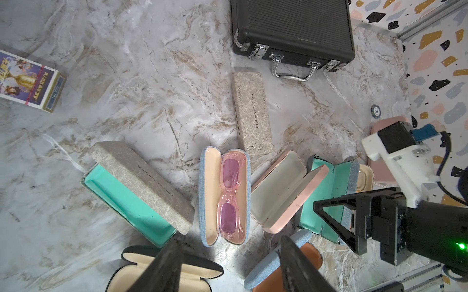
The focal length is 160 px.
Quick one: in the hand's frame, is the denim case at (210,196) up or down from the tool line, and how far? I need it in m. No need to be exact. You'd move 0.12 m down.
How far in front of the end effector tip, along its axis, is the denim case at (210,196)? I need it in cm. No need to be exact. That'd be 17 cm.
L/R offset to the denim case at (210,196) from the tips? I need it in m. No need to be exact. About 0.04 m to the left.
